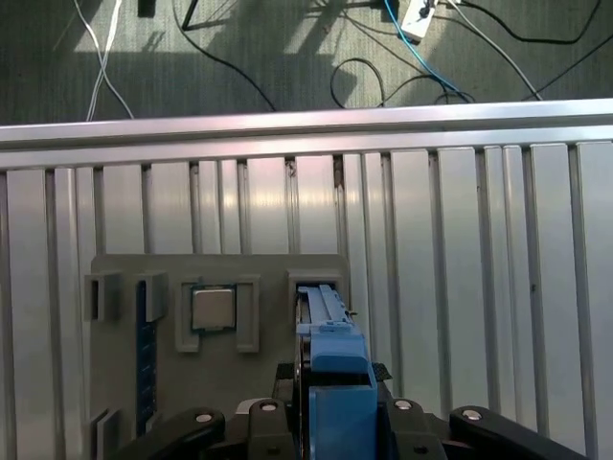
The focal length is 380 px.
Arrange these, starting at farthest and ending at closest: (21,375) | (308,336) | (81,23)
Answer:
(81,23) > (21,375) > (308,336)

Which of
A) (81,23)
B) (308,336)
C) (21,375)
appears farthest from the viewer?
(81,23)

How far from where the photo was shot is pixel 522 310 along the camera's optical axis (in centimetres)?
31.7

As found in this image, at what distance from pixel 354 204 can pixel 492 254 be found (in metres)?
0.123

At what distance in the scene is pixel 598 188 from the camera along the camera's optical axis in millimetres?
319

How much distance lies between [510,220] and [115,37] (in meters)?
1.279

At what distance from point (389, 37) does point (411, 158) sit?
103.1 cm

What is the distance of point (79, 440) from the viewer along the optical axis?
309 mm

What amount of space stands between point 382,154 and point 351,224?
0.214 ft

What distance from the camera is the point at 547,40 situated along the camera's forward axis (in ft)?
3.896

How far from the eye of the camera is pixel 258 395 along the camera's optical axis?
0.301 m

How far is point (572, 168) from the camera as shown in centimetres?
32.2

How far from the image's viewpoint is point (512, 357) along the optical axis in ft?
1.034

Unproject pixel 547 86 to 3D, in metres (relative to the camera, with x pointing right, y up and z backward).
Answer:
(0.768, 0.466, -1.186)

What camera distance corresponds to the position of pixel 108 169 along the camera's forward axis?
314mm

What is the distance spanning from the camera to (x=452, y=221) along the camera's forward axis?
1.041 feet

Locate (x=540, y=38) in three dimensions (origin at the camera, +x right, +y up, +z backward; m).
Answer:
(0.747, 0.618, -1.187)

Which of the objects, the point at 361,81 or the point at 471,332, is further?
the point at 361,81

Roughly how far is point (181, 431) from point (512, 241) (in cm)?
30.5

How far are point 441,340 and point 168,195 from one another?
0.257 m

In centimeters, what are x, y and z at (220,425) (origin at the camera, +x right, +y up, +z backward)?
(-2.3, -5.3, -10.5)

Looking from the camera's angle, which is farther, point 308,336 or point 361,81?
point 361,81
